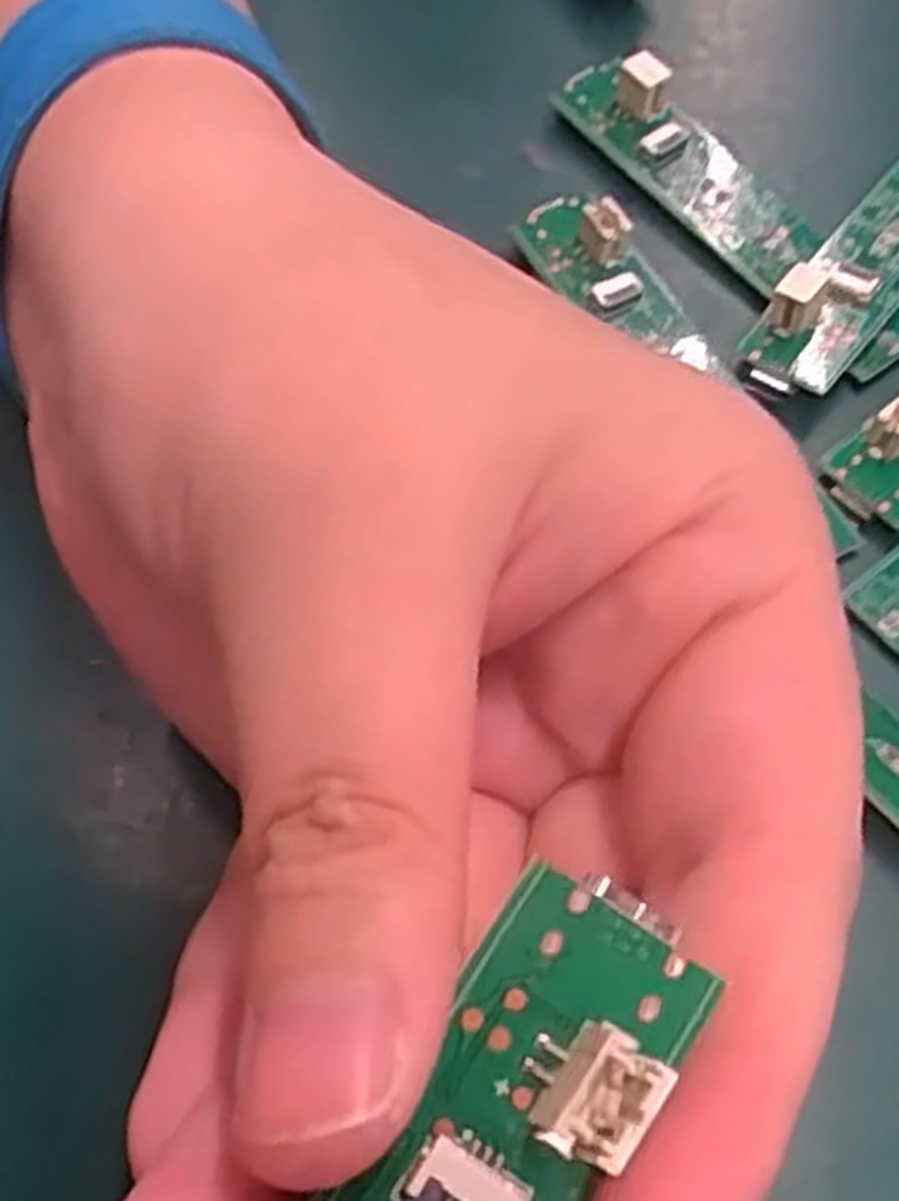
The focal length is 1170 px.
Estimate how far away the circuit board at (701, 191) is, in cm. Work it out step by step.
Edges: (587, 67), (789, 269)
True span ≈ 5.1 cm
Span in pixels = √((789 − 587)² + (269 − 67)²) = 286 px
Distance from the camera = focal length × true span ÷ span in pixels = 1170 × 5.1 ÷ 286 = 20.9 cm
